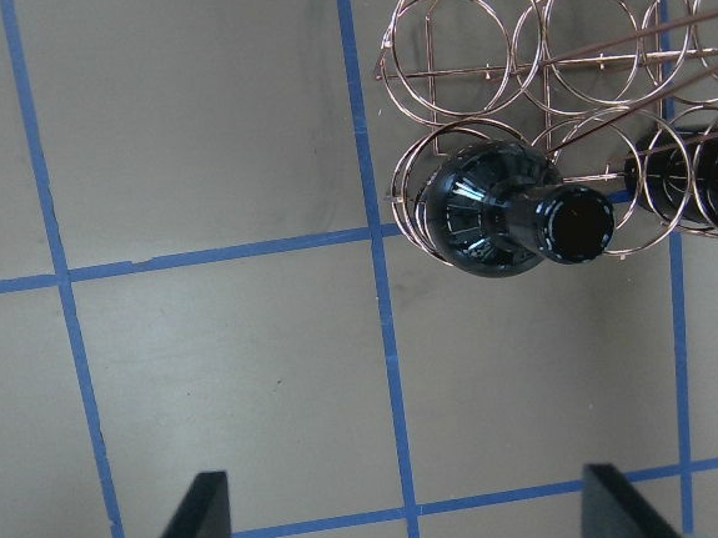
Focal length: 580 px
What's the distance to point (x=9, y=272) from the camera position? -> 44.5 cm
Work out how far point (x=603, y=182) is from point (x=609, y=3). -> 13.4 cm
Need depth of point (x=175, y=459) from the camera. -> 47.4 cm
